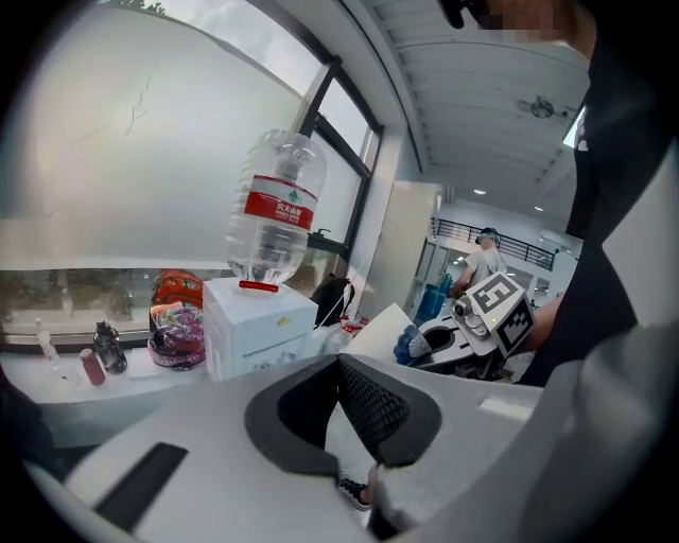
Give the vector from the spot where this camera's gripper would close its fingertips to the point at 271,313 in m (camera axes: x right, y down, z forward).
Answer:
(-0.180, 0.052, 0.274)

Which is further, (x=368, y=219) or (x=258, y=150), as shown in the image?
(x=368, y=219)

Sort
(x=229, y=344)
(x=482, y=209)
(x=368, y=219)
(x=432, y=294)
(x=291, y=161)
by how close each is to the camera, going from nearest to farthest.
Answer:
(x=229, y=344)
(x=291, y=161)
(x=368, y=219)
(x=432, y=294)
(x=482, y=209)

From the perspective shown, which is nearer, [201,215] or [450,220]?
[201,215]

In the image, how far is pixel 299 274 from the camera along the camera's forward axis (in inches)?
55.25

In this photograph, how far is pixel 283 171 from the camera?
0.353 metres

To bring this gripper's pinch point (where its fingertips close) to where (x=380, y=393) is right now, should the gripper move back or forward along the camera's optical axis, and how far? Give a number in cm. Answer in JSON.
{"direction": "back", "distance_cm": 5.0}

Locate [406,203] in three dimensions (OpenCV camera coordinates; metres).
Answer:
(0.638, -0.648, 1.368)

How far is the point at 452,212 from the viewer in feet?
16.919

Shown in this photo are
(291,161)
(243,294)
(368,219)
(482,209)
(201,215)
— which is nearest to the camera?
(291,161)

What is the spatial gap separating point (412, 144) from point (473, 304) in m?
2.357

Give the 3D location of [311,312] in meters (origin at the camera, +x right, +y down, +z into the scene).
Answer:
(-0.092, 0.137, 0.531)

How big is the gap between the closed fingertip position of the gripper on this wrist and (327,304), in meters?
1.146

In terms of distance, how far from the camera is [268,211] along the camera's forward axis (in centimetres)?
36.0

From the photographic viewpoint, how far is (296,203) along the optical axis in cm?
38.9

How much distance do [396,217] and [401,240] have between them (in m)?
0.224

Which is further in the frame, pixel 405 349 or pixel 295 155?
pixel 295 155

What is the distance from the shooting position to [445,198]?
17.305ft

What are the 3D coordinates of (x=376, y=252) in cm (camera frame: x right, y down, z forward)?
(36.4, -18.7, 152.7)

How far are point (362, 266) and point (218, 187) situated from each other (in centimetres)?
132.8

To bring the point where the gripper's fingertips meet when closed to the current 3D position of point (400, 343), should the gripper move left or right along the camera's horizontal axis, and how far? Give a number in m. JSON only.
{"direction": "right", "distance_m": 0.062}

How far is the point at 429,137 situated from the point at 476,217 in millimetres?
4748

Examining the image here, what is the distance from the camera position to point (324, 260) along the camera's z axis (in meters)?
1.598

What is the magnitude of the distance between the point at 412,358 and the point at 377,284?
4.519 feet

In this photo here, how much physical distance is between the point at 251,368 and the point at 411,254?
4.537 ft

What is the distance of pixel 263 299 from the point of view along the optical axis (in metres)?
0.434

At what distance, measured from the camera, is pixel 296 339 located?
0.513m
